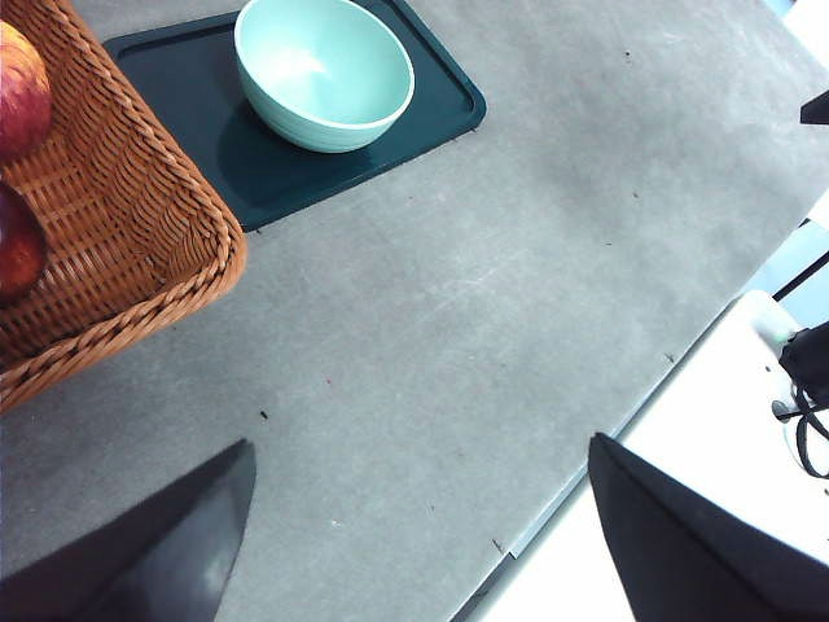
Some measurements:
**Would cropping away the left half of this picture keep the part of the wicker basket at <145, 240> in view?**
no

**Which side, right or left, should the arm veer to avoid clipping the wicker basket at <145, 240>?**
right

